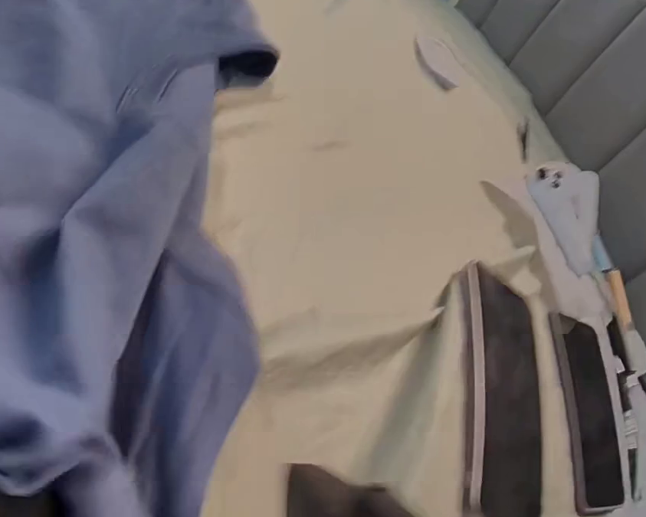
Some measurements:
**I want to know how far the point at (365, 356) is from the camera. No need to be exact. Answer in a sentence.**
From where the picture was taken, the point at (365, 356) is about 8 in away.

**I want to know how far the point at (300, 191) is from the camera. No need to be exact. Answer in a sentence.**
From where the picture was taken, the point at (300, 191) is about 10 in away.

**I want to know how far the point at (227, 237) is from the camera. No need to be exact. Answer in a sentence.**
From where the picture was taken, the point at (227, 237) is about 8 in away.

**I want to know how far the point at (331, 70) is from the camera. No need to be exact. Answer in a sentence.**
From where the picture was taken, the point at (331, 70) is about 14 in away.

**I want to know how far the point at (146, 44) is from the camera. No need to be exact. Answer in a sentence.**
From where the picture was taken, the point at (146, 44) is about 9 in away.

